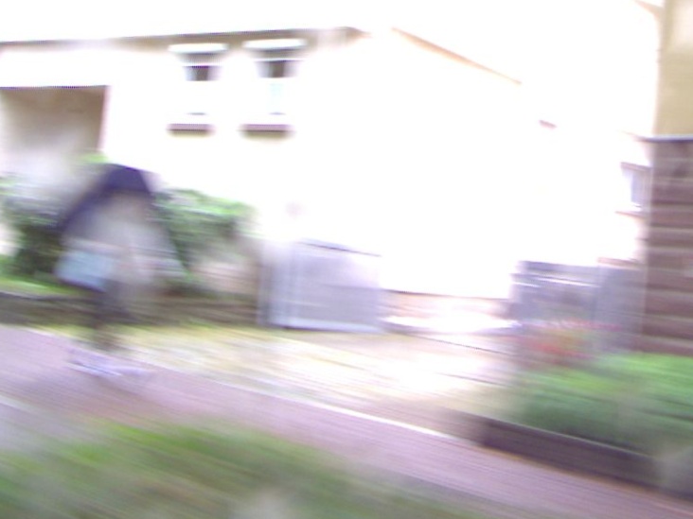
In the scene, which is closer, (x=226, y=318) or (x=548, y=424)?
(x=548, y=424)

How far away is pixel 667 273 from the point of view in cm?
841

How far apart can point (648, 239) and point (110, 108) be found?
13.7m

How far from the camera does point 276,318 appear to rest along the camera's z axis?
41.7 ft

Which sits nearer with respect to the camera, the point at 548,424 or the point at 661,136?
the point at 548,424

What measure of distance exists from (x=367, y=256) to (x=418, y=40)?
3.31 metres

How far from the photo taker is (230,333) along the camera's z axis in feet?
38.4

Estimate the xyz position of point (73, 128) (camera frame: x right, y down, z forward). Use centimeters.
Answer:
(-518, -245, 1923)

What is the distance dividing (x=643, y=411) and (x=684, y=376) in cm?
127

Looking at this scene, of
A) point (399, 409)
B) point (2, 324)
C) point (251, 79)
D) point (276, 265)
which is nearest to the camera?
point (399, 409)

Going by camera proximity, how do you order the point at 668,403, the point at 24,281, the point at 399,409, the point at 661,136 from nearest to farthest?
the point at 668,403 < the point at 399,409 < the point at 661,136 < the point at 24,281

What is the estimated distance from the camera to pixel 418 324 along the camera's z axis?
46.9 feet

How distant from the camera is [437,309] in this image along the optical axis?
14828 mm

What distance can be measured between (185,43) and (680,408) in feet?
36.8

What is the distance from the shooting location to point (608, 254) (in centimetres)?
1821

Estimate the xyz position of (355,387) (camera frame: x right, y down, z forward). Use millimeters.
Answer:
(116, 1167, 8963)

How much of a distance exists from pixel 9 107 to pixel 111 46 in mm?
3099

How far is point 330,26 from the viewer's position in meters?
13.4

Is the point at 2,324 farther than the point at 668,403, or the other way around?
the point at 2,324

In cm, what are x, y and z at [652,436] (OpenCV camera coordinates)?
(203, 114, 597)

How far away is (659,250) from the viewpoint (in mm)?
8498

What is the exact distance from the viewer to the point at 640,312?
855cm

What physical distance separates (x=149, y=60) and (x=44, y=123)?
402 centimetres
